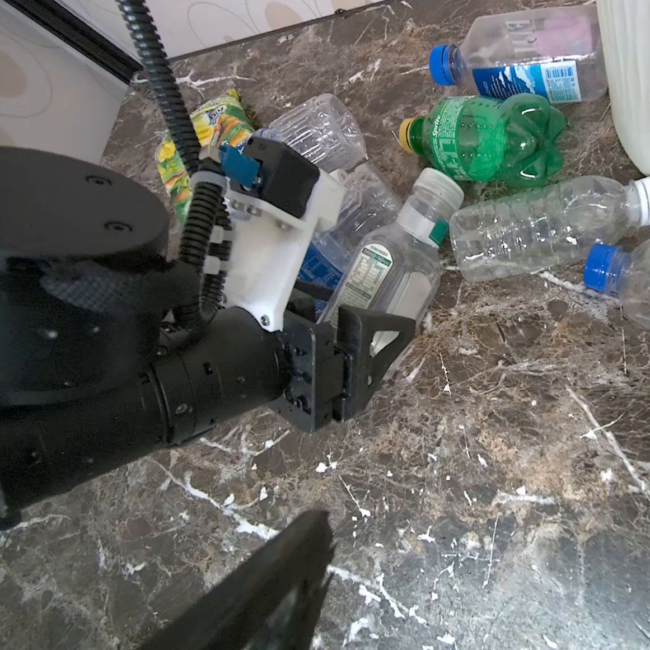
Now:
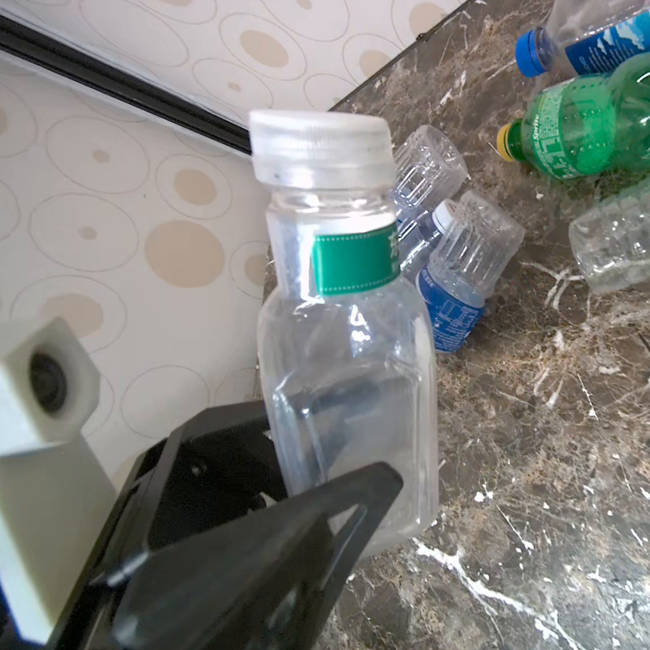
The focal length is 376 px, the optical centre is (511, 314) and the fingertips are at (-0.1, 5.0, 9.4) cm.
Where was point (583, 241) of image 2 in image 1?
[460, 231]
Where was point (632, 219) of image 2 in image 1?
[503, 223]
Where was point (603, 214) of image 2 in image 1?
[480, 212]
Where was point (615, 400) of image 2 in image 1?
[468, 378]
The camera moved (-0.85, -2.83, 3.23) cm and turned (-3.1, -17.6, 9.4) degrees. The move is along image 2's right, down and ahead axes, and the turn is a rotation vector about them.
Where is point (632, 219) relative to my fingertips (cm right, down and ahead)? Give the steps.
In image 1: (503, 223)
Lens distortion: small
With the camera's turn undone = (503, 223) rotated by (3.1, 17.6, -9.4) degrees = (604, 190)
Parallax in y = 190 - 219 = -29 px
Pixels from centre = 190 - 314 = -124 px
Depth = (focal length * move down - pixels from centre * move ahead) / parallax = (376 * (-2.83) - (-124) * 3.23) / (-29) = (-1064.08 - (-400.52)) / (-29) = -663.56 / (-29) = 22.9 cm
Right of the camera ≈ 7.4 cm
Down from the camera ≈ -5.3 cm
From the fingertips = (right, down, depth) - fingertips = (7.4, -5.3, 22.9) - (-0.1, 5.0, 9.4) = (7.5, -10.3, 13.5) cm
Between the fingers? no
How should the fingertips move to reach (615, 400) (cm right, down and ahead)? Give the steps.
In image 1: (468, 378)
Lens distortion: small
With the camera's turn undone = (468, 378) rotated by (3.1, 17.6, -9.4) degrees = (594, 355)
Parallax in y = 355 - 400 = -45 px
Pixels from centre = 355 - 314 = 41 px
Depth = (focal length * move down - pixels from centre * move ahead) / parallax = (376 * (-2.83) - 41 * 3.23) / (-45) = (-1064.08 - 132.43) / (-45) = -1196.51 / (-45) = 26.6 cm
Right of the camera ≈ 7.4 cm
Down from the camera ≈ 5.7 cm
From the fingertips = (right, down, depth) - fingertips = (7.4, 5.7, 26.6) - (-0.1, 5.0, 9.4) = (7.5, 0.7, 17.2) cm
Between the fingers? no
